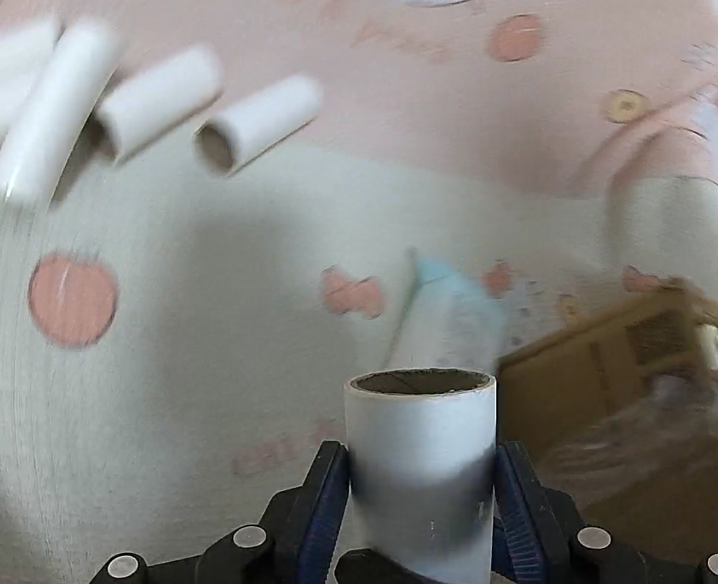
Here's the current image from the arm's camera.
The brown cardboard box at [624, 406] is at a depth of 23.1 cm.
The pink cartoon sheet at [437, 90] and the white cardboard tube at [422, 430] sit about 40.2 cm from each other.
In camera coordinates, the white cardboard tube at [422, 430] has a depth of 9.8 cm.
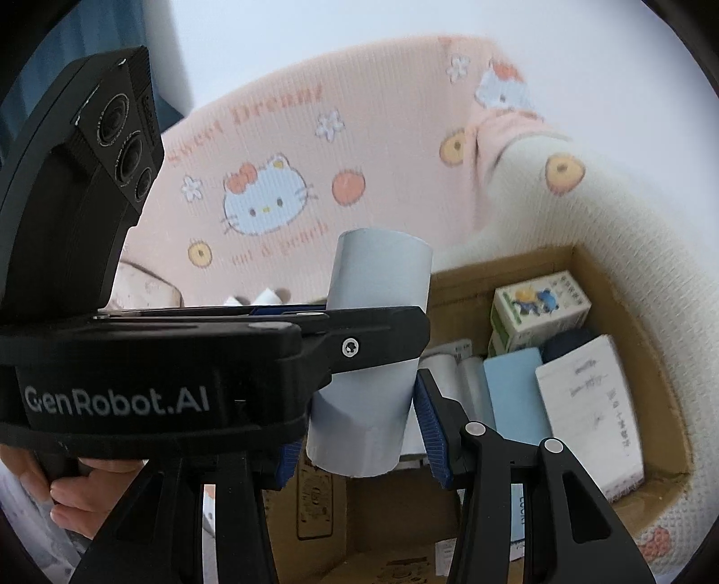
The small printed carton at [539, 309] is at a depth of 19.3 cm.
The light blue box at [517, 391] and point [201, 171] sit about 61.2 cm from each other.
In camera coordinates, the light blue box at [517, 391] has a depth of 17.8 cm.
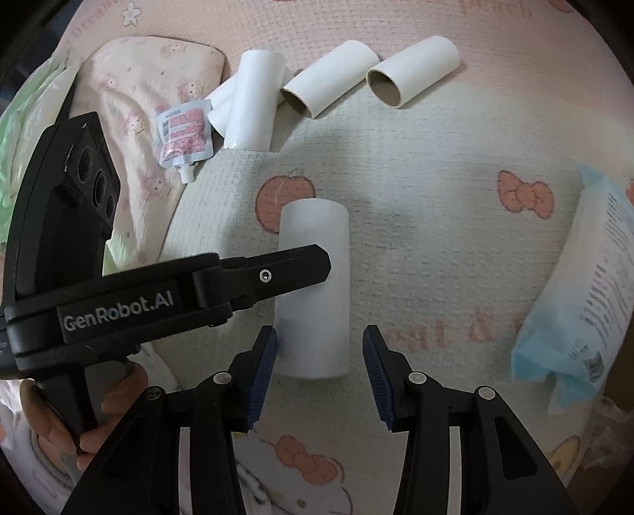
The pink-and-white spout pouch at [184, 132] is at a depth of 21.2 cm.
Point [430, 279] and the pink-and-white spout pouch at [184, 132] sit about 27.7 cm from each other.
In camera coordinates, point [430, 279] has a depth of 13.6 cm.
